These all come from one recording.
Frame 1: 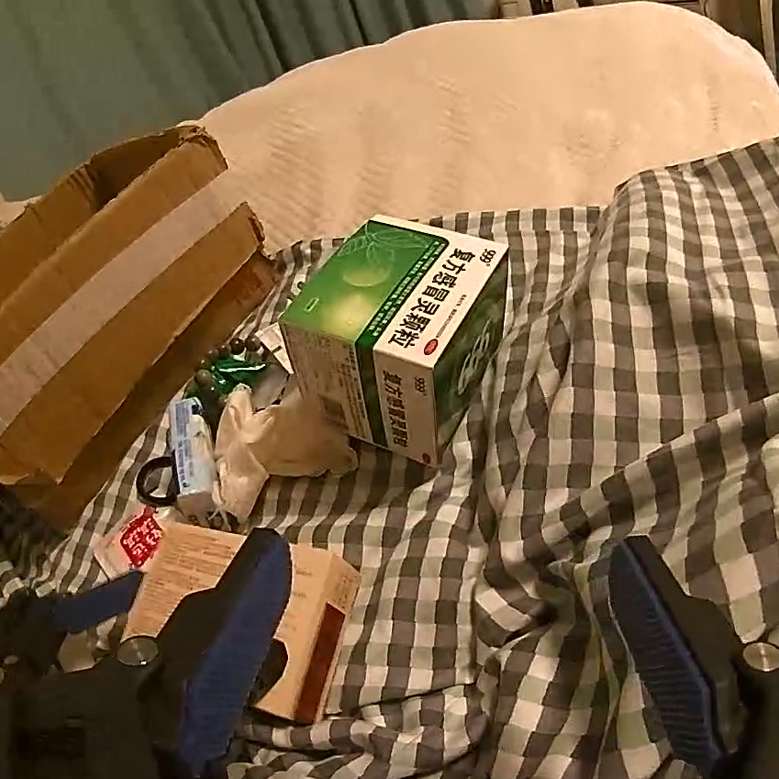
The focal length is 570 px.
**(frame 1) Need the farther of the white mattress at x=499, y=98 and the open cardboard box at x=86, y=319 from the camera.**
the white mattress

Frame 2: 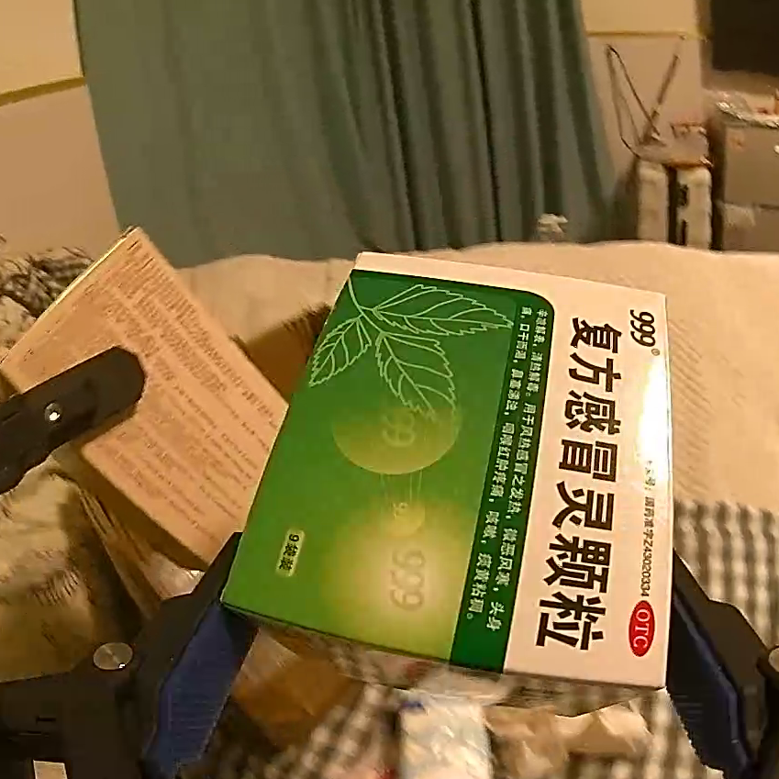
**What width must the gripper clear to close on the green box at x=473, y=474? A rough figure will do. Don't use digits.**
seventy-two millimetres

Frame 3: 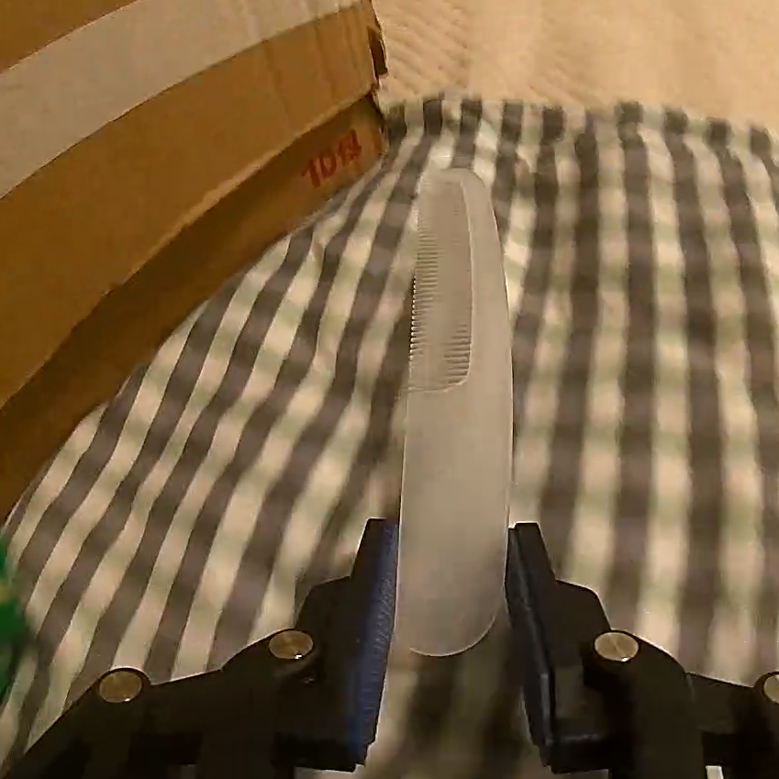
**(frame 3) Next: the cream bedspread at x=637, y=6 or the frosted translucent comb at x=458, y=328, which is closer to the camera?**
the frosted translucent comb

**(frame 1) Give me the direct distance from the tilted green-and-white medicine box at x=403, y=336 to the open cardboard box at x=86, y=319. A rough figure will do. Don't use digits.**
two hundred seventeen millimetres

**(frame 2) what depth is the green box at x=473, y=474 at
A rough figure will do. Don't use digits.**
ninety-seven millimetres

